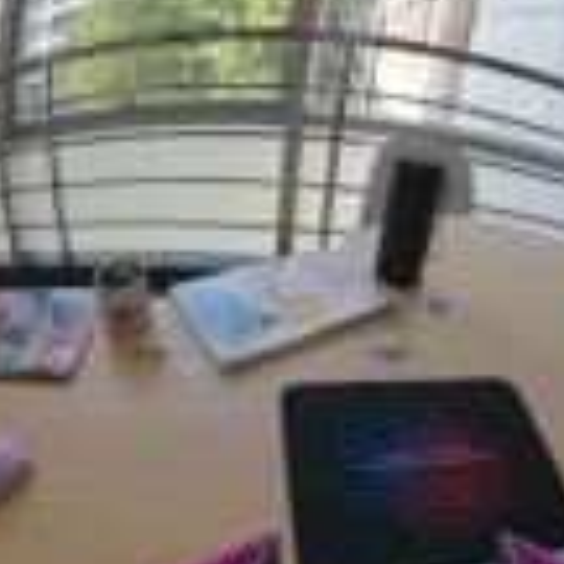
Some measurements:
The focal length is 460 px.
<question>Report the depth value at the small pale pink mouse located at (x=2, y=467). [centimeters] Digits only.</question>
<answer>38.1</answer>
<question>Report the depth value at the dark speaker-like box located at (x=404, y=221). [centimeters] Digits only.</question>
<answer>66.7</answer>
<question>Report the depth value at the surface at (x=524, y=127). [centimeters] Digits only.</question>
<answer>158.6</answer>
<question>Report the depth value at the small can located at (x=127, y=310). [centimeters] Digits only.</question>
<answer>57.2</answer>
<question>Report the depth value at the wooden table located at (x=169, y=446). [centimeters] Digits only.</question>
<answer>44.7</answer>
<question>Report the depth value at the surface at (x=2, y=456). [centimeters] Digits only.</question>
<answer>38.8</answer>
